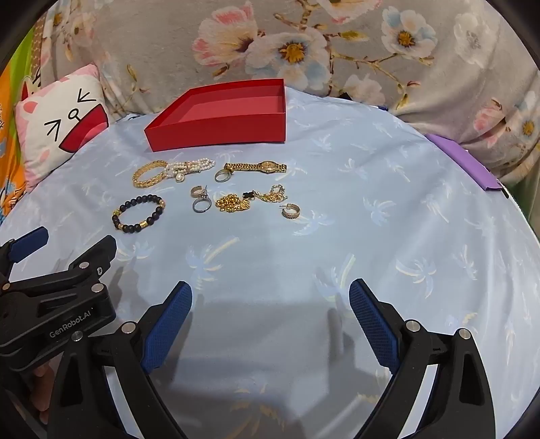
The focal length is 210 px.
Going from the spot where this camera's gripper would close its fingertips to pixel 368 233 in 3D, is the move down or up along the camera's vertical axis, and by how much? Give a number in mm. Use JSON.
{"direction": "up", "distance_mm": 31}

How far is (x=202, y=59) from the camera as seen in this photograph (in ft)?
1.332

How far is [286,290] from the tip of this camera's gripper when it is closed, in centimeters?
1.9

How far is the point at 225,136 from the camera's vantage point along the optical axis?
299 millimetres

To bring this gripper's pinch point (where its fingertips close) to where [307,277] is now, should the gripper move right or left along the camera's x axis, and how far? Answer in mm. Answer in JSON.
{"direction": "right", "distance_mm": 26}

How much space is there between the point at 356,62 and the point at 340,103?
0.144m

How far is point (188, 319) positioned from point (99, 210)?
20.6cm

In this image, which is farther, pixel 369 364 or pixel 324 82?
pixel 324 82

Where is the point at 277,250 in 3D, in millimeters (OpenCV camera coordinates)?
(5, 19, 169)

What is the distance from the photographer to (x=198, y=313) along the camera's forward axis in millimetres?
129

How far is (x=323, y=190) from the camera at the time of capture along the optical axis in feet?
0.747

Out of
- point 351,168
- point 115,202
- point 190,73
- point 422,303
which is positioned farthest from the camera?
point 190,73

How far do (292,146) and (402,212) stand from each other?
0.190m

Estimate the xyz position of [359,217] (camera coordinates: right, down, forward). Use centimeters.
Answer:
(8.9, -0.9, 19.7)

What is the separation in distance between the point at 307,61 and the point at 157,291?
57.6 cm

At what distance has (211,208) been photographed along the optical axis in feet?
0.678

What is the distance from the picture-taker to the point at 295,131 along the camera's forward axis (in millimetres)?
343

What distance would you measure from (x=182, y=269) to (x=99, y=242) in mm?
70

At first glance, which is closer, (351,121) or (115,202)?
(115,202)

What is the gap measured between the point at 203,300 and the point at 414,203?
9.96 inches

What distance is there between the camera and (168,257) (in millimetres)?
162

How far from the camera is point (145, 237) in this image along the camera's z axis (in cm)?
17.7

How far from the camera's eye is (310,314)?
0.130m

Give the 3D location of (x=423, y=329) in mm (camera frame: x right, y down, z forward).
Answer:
(62, 42, 61)

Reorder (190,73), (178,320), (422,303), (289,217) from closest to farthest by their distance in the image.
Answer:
(178,320), (422,303), (289,217), (190,73)

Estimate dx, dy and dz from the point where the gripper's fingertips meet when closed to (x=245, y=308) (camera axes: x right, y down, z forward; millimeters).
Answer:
(-19, 18, 4)

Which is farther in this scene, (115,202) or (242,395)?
(115,202)
